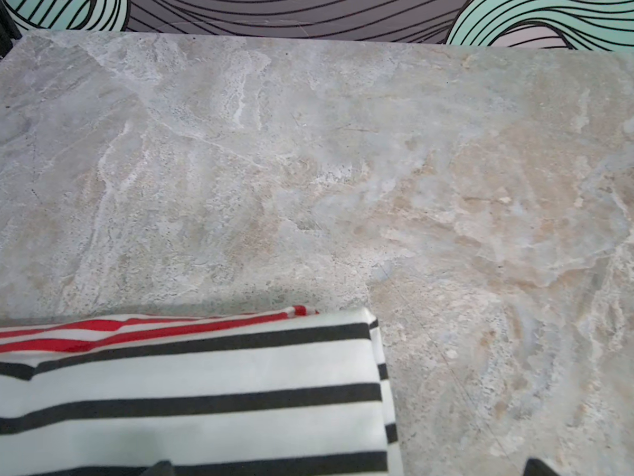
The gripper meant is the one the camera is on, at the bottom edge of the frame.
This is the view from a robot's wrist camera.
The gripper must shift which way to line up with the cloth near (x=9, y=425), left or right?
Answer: left
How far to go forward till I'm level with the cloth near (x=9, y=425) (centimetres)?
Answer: The cloth near (x=9, y=425) is 2.9 cm ahead.
